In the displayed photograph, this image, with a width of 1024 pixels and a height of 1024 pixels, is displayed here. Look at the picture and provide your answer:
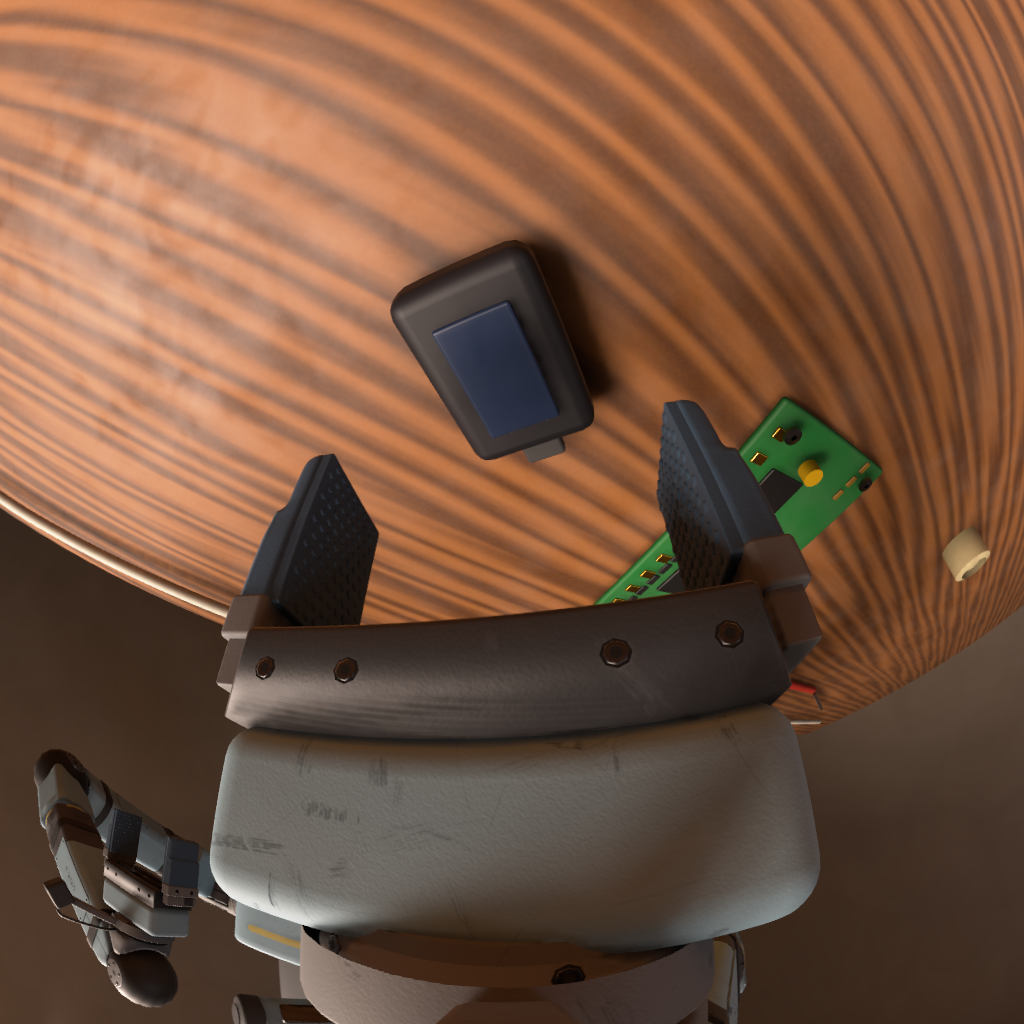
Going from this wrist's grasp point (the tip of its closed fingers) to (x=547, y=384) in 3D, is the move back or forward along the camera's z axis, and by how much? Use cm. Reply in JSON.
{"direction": "forward", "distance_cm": 4.0}

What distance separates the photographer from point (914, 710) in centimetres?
132.2

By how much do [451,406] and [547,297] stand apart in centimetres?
6.1

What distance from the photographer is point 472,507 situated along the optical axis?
263 mm

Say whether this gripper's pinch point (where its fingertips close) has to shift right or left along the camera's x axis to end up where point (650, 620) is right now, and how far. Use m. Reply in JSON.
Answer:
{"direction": "right", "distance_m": 0.024}

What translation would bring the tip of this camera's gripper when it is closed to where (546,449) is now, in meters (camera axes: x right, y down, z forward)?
(0.020, -0.019, 0.080)

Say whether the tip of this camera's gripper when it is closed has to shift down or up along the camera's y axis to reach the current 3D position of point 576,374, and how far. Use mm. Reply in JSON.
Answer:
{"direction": "up", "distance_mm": 45}

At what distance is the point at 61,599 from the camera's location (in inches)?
47.75

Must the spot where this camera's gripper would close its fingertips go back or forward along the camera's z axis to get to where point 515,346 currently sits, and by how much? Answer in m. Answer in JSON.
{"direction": "forward", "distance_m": 0.027}

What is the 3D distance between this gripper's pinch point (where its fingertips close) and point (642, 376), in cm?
10.9

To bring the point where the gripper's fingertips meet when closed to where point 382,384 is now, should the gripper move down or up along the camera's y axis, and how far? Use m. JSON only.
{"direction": "up", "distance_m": 0.050}

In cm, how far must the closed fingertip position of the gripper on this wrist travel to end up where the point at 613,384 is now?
10.1

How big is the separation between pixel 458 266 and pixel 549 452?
100 mm

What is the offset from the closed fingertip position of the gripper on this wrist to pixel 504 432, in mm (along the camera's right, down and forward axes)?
(0, -23, 57)

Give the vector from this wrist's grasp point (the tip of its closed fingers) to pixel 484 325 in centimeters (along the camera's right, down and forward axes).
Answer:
(-0.7, -5.7, 2.0)

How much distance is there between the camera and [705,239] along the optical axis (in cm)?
14.7

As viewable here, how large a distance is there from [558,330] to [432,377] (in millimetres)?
54

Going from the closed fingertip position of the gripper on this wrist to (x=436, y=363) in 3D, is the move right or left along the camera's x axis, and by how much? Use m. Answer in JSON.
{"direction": "left", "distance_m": 0.027}

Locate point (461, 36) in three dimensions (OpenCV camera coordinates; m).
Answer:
(-0.018, -0.167, 0.088)

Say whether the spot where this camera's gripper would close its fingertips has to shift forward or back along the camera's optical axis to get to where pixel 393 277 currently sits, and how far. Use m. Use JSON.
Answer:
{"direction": "forward", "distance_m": 0.030}
